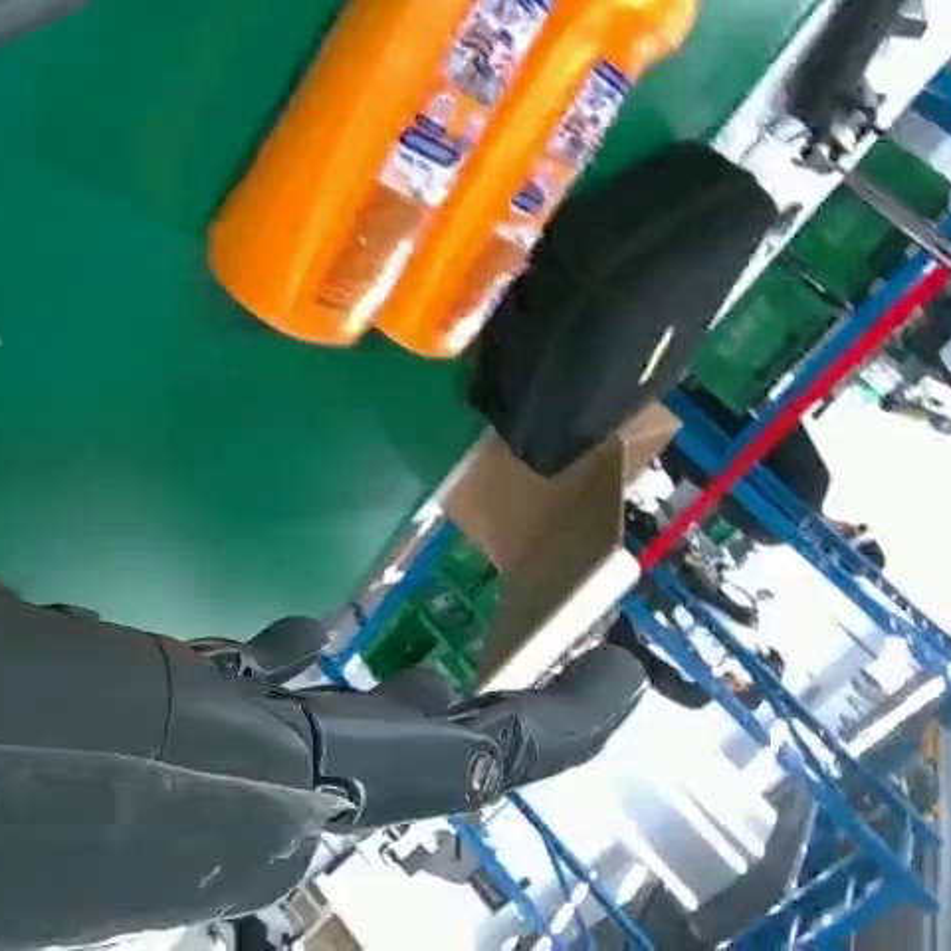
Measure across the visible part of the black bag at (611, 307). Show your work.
Physical span ~ 29.5 cm
Opposite edges: (519, 454), (711, 149)
Apparent span = sqrt((711 - 519)**2 + (454 - 149)**2) = 360 px
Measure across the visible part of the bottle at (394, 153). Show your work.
Physical span ~ 7.8 cm
Opposite edges: (296, 93), (452, 189)
Apparent span = sqrt((452 - 296)**2 + (189 - 93)**2) = 183 px
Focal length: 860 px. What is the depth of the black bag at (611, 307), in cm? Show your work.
Distance = focal length * physical span / apparent span = 860 * 29.5 / 360 = 70.5 cm
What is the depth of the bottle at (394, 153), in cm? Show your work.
Distance = focal length * physical span / apparent span = 860 * 7.8 / 183 = 36.7 cm
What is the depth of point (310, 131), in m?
0.357
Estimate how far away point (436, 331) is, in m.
0.489
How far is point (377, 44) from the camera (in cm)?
33.5
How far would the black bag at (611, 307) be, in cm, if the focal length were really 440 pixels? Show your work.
Distance = focal length * physical span / apparent span = 440 * 29.5 / 360 = 36.1 cm
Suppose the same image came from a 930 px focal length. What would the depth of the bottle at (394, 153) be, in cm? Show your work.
Distance = focal length * physical span / apparent span = 930 * 7.8 / 183 = 39.6 cm
